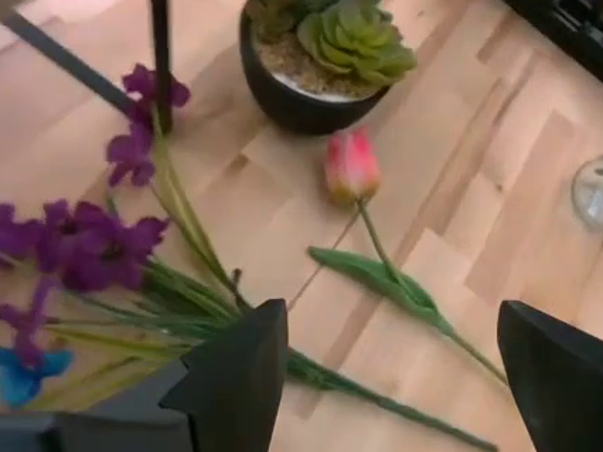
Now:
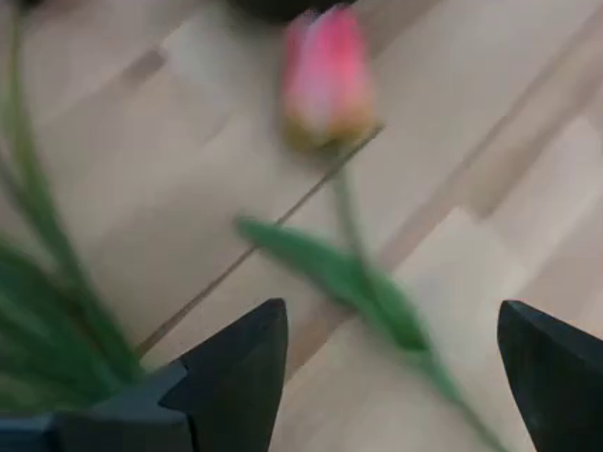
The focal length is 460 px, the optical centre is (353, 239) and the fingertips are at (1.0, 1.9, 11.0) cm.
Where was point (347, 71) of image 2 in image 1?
[368, 159]
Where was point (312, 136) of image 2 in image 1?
[351, 195]
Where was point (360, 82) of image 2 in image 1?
[370, 164]
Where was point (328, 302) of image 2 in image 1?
[370, 290]
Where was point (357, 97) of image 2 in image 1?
[371, 171]
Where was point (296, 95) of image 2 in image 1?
[339, 174]
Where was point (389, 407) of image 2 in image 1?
[416, 345]
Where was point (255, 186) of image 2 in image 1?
[315, 228]
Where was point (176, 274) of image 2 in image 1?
[282, 283]
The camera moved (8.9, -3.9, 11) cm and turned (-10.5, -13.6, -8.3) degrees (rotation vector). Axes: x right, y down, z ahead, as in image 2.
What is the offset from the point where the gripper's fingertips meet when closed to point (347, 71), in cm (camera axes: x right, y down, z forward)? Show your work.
In image 1: (368, 159)
Lens distortion: small
Corrected for the turn = (368, 159) rotated by (10.5, 13.6, 8.3) degrees = (503, 75)
Disparity in x = 503 − 347 = 156 px
Pixels from centre = 503 − 353 = 150 px
Depth = (focal length × move right − pixels from centre × move ahead) / disparity = (460 × 8.9 − 150 × 11) / 156 = (4094 − 1650) / 156 = 2444 / 156 = 15.7 cm
Right of the camera = (x − centre x) × depth / focal length = (347 − 353) × 15.7 / 460 = -0.2 cm
Down from the camera = (y − centre y) × depth / focal length = (71 − 239) × 15.7 / 460 = -5.7 cm
From the fingertips = (right, down, depth) − fingertips = (-0.2, -5.7, 15.7) − (1.0, 1.9, 11.0) = (-1.2, -7.6, 4.7) cm
Between the fingers? no
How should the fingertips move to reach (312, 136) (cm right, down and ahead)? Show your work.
In image 1: (351, 195)
Lens distortion: small
Corrected for the turn = (351, 195) rotated by (10.5, 13.6, 8.3) degrees = (477, 113)
Disparity in x = 477 − 312 = 165 px
Pixels from centre = 477 − 353 = 124 px
Depth = (focal length × move right − pixels from centre × move ahead) / disparity = (460 × 8.9 − 124 × 11) / 165 = (4094 − 1364) / 165 = 2730 / 165 = 16.5 cm
Right of the camera = (x − centre x) × depth / focal length = (312 − 353) × 16.5 / 460 = -1.5 cm
Down from the camera = (y − centre y) × depth / focal length = (136 − 239) × 16.5 / 460 = -3.7 cm
From the fingertips = (right, down, depth) − fingertips = (-1.5, -3.7, 16.5) − (1.0, 1.9, 11.0) = (-2.5, -5.6, 5.5) cm
Between the fingers? no
